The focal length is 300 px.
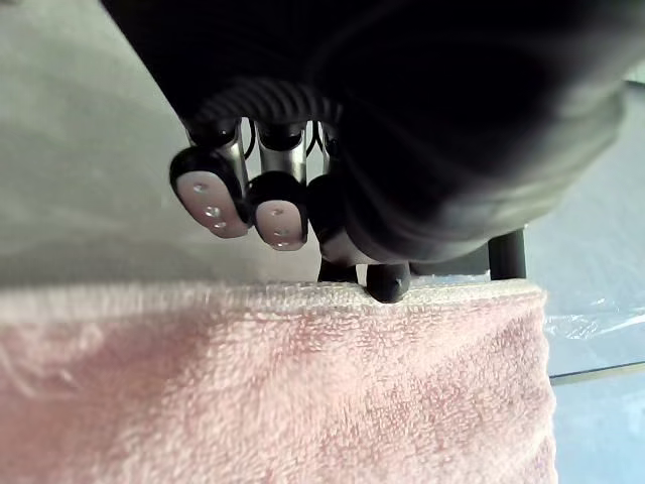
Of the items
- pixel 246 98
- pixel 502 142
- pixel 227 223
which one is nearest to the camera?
pixel 502 142

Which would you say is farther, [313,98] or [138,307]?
[138,307]

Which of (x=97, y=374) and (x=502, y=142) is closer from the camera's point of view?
(x=502, y=142)

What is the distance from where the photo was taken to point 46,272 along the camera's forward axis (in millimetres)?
183

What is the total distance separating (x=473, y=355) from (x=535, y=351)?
41mm

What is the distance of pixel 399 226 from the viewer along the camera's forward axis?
0.242 feet

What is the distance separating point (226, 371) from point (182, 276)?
0.102m

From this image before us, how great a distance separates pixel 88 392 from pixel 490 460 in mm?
170

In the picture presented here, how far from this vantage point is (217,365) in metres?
0.123

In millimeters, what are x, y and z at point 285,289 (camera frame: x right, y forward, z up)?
(-19, 127, -16)

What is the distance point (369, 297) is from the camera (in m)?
0.123

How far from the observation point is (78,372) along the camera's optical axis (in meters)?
0.119

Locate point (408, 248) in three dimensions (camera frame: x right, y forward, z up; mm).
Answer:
(21, 80, 1)

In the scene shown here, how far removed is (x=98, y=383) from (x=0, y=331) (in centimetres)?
4.9

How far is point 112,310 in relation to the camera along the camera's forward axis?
130mm

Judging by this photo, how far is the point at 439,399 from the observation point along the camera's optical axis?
13.4 cm

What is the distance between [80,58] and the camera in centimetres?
17.1

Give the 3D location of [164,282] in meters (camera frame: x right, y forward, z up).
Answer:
(-0.108, 0.198, -0.020)

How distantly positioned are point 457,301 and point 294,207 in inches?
3.64

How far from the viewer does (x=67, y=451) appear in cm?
10.4

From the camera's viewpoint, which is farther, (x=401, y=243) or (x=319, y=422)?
(x=319, y=422)

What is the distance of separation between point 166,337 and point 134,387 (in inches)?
0.82

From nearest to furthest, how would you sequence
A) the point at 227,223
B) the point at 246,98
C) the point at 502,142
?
the point at 502,142 < the point at 246,98 < the point at 227,223
